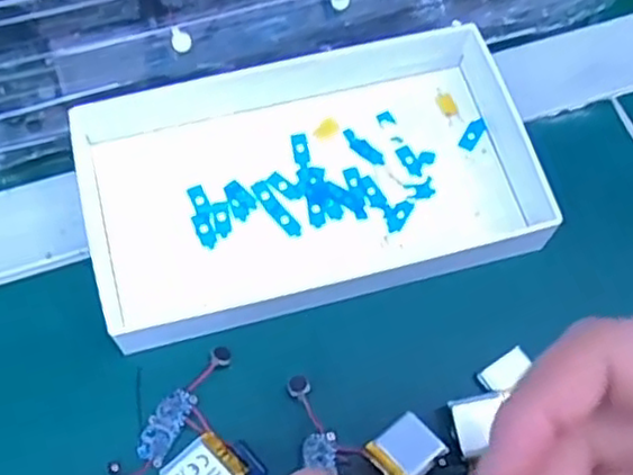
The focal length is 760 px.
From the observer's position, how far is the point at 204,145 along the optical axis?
12.92 inches

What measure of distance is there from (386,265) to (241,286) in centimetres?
5.9

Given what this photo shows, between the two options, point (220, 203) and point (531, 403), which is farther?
point (220, 203)

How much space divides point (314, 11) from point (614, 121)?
0.467 feet

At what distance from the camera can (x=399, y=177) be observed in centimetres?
32.3

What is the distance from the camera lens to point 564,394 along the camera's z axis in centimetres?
16.6

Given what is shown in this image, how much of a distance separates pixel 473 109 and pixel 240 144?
10.4 centimetres

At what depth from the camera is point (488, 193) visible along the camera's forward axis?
322mm

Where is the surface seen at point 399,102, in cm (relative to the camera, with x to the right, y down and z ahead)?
(3.7, -5.9, 33.7)

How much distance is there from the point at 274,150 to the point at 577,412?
0.635 feet

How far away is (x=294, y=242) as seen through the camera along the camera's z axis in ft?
1.016

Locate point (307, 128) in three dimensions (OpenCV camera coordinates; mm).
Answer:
(-4, -47, 332)

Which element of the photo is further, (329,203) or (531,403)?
(329,203)

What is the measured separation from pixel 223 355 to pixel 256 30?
0.137 m

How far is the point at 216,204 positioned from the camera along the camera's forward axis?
1.033 feet

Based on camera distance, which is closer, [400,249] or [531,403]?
[531,403]

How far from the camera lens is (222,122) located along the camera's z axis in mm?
335

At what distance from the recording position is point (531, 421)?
0.167 meters

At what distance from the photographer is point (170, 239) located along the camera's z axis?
0.305 m

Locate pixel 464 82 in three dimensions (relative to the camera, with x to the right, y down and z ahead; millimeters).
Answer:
(66, -69, 342)
